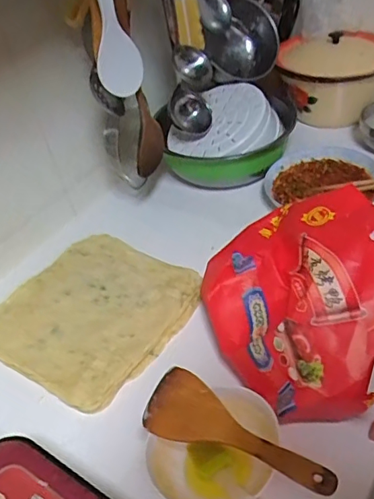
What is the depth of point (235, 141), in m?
0.881
